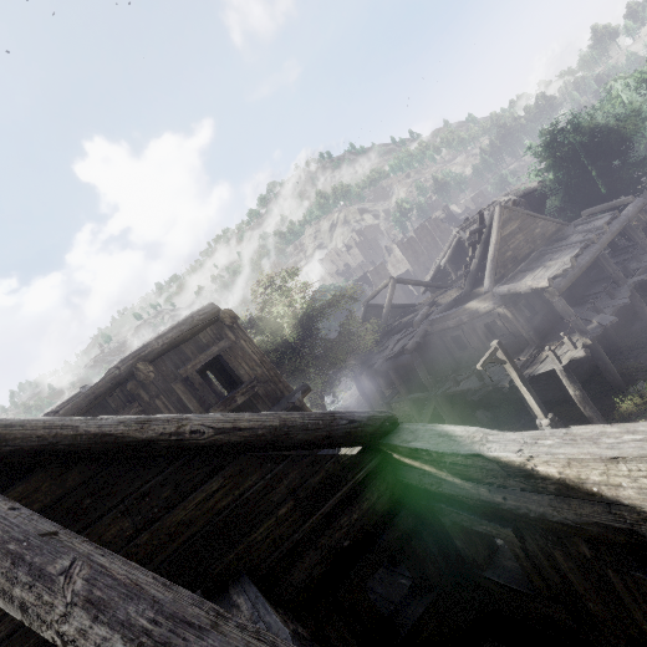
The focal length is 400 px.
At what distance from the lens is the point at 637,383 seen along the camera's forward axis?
16.5 metres

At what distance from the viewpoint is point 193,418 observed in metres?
4.05

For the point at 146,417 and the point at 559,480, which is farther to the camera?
the point at 146,417

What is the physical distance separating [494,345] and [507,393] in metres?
6.84

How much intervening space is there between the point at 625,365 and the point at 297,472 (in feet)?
63.4

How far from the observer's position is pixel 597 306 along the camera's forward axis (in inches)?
678

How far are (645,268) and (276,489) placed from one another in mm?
22940

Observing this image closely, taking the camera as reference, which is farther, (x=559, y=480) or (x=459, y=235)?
(x=459, y=235)

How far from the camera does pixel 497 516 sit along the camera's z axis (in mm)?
4061

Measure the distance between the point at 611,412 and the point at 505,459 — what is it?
15.8m

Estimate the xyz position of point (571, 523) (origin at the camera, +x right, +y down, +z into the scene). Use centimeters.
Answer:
(192, 156, 305)

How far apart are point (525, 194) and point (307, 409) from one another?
30.9 m

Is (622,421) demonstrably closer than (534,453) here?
No

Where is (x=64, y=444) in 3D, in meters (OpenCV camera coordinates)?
(-2.37, 1.11, 3.47)

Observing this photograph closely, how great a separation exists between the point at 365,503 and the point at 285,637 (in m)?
2.21

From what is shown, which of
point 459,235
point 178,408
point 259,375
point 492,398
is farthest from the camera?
point 459,235

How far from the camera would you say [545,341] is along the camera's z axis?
18.0 meters

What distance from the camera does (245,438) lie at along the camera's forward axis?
13.7 ft

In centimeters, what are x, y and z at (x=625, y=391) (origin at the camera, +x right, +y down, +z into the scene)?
(1185, 274, 1594)

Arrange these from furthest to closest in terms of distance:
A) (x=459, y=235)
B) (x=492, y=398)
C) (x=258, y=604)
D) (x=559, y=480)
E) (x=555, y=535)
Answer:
1. (x=459, y=235)
2. (x=492, y=398)
3. (x=555, y=535)
4. (x=258, y=604)
5. (x=559, y=480)

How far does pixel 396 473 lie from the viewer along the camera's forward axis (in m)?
4.95

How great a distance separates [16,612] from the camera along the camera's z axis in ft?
5.96

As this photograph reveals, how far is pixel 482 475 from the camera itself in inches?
146
